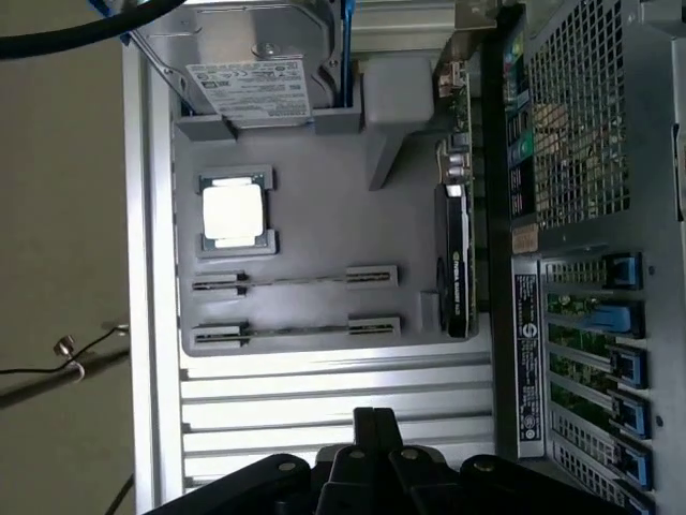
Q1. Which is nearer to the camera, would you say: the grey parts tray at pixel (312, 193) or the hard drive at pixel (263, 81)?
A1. That's the hard drive.

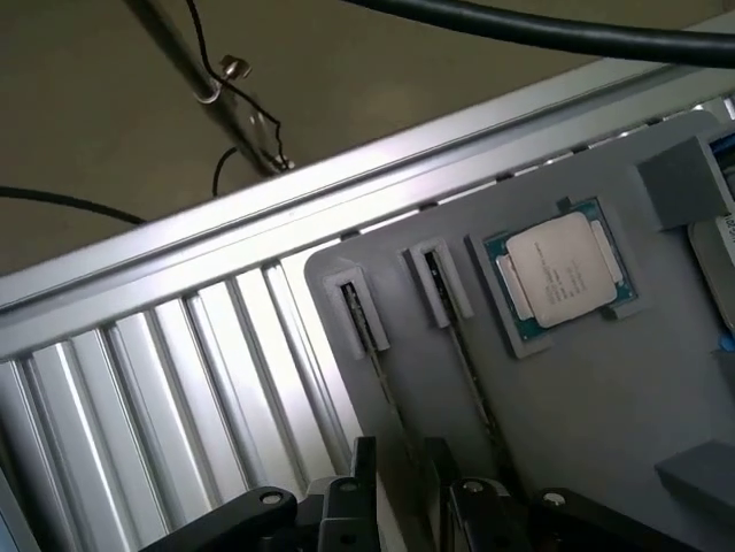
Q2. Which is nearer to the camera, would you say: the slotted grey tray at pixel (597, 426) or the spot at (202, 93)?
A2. That's the slotted grey tray at pixel (597, 426).

